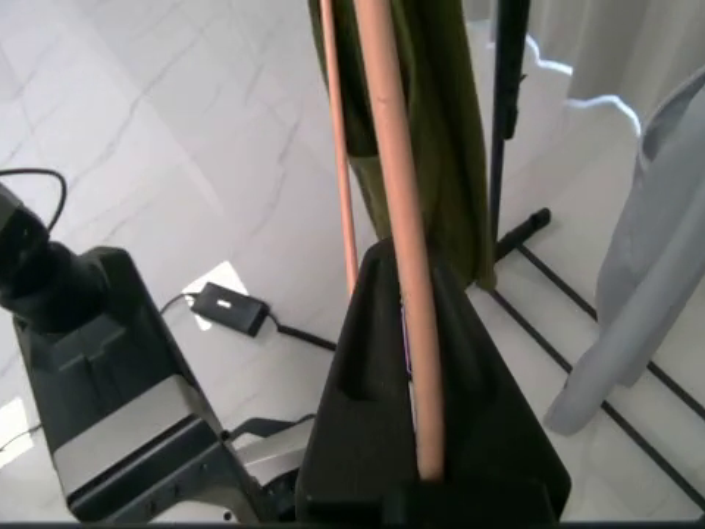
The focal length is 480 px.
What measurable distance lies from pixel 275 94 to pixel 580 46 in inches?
40.72

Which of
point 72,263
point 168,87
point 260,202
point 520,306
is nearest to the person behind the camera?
point 72,263

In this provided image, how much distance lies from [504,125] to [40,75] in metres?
2.136

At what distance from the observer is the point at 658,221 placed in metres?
0.445

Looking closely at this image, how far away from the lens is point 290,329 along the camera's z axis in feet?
4.206

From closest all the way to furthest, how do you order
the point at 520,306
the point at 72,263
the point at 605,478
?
the point at 72,263
the point at 605,478
the point at 520,306

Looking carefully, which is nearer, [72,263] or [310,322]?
[72,263]

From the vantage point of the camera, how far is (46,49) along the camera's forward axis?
2169 millimetres

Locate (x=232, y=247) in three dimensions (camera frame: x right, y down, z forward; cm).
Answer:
(-36.4, -5.2, 145.5)

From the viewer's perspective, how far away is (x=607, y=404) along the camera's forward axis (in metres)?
1.031

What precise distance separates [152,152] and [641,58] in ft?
5.166

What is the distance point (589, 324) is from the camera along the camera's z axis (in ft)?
3.728

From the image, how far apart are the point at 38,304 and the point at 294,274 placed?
0.909m

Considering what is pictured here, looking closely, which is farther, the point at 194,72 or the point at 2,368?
the point at 194,72

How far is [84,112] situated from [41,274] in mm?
1744

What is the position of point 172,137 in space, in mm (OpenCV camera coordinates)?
(-656, -465, 1738)

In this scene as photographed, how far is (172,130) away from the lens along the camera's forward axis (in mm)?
1760

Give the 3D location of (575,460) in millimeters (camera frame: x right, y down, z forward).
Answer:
(478, 420, 998)

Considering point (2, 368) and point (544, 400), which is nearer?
point (544, 400)

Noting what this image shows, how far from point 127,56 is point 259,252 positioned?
1.259 meters

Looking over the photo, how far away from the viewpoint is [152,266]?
146.7 centimetres

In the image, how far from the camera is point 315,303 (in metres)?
1.317

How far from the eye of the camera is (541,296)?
1.203 m
